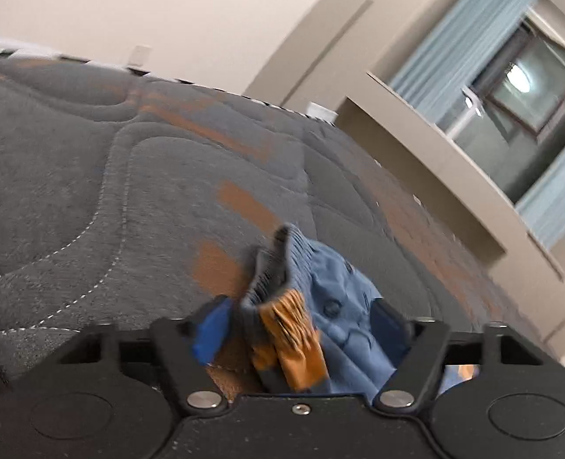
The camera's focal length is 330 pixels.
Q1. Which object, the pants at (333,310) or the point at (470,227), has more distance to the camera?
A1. The point at (470,227).

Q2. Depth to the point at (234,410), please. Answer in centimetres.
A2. 5.9 cm.

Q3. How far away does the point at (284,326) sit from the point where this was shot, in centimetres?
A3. 13.5 cm.

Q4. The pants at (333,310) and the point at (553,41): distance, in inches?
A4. 110.8 in.

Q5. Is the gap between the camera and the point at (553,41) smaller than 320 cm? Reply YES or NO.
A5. YES.

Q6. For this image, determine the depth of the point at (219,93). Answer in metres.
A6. 0.499 m.

